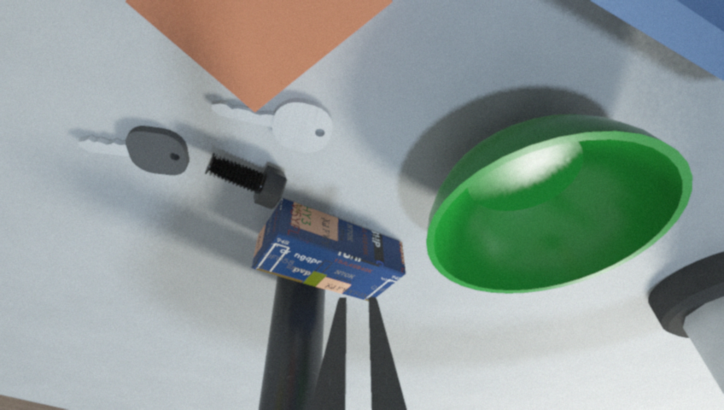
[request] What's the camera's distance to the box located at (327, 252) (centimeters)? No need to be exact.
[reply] 18 centimeters
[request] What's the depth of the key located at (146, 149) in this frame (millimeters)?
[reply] 157 millimeters
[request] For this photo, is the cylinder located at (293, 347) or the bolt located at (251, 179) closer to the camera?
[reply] The bolt
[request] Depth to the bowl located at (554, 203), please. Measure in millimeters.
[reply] 184 millimeters
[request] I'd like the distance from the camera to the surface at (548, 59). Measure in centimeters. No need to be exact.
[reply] 14 centimeters
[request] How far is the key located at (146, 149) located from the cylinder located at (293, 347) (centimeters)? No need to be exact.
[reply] 11 centimeters
